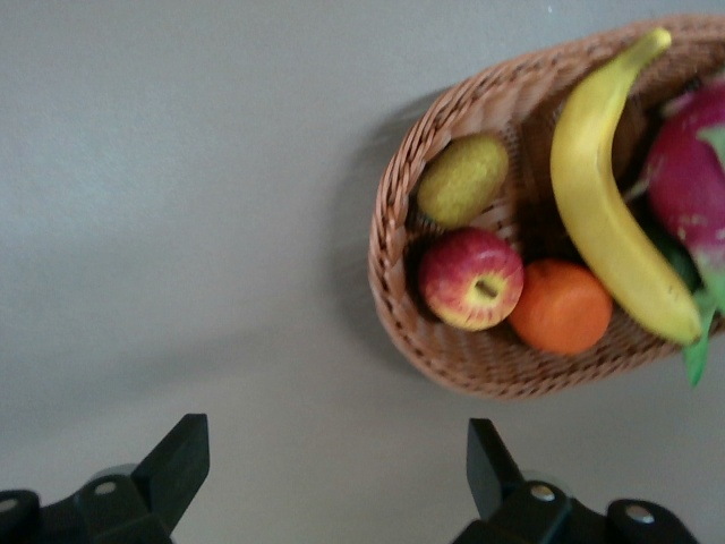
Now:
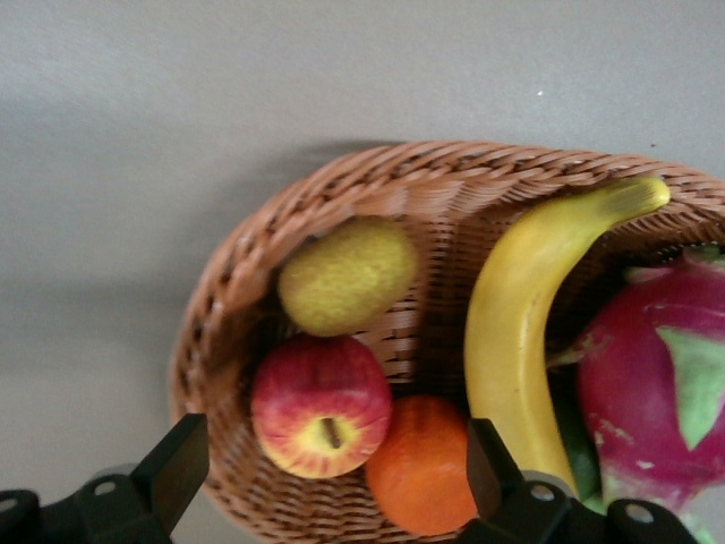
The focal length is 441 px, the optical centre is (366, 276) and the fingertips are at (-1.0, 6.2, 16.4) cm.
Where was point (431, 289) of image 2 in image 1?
[515, 182]
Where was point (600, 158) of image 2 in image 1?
[612, 32]
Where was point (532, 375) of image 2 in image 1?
[615, 203]
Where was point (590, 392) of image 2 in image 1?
[663, 202]
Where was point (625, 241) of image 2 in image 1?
[655, 95]
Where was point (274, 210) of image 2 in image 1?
[406, 148]
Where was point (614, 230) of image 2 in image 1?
[642, 89]
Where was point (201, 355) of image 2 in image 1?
[389, 260]
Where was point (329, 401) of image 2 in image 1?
[481, 262]
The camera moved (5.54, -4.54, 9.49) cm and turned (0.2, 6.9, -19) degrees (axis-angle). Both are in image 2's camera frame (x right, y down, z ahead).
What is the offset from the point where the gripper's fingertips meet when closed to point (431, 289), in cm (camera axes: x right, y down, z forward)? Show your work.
Same point in image 1: (515, 182)
Lens distortion: small
Without the rotation = (515, 182) rotated by (-0.2, -6.9, 19) degrees = (480, 230)
Disparity in y = 230 - 289 = -59 px
Pixels from centre = 230 - 276 = -46 px
Depth = (focal length × move down - pixels from centre × move ahead) / disparity = (441 × (-4.54) - (-46) × 9.49) / (-59) = (-2002.14 - (-436.54)) / (-59) = -1565.6 / (-59) = 26.5 cm
Right of the camera = (x - centre x) × depth / focal length = (431 - 366) × 26.5 / 441 = 3.9 cm
Down from the camera = (y - centre y) × depth / focal length = (289 - 276) × 26.5 / 441 = 0.8 cm
From the fingertips = (right, down, depth) - fingertips = (3.9, 0.8, 26.5) - (-1.0, 6.2, 16.4) = (4.9, -5.4, 10.1) cm
Would the fingertips close on that exact spot? no
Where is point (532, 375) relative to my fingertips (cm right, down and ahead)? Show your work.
Same point in image 1: (615, 203)
Lens distortion: small
Without the rotation = (615, 203) rotated by (-0.2, -6.9, 19) degrees = (559, 280)
Disparity in y = 280 - 375 = -95 px
Pixels from centre = 280 - 276 = 4 px
Depth = (focal length × move down - pixels from centre × move ahead) / disparity = (441 × (-4.54) - 4 × 9.49) / (-95) = (-2002.14 - 37.96) / (-95) = -2040.1 / (-95) = 21.5 cm
Right of the camera = (x - centre x) × depth / focal length = (532 - 366) × 21.5 / 441 = 8.1 cm
Down from the camera = (y - centre y) × depth / focal length = (375 - 276) × 21.5 / 441 = 4.8 cm
From the fingertips = (right, down, depth) - fingertips = (8.1, 4.8, 21.5) - (-1.0, 6.2, 16.4) = (9.1, -1.4, 5.1) cm
Would the fingertips close on that exact spot? no
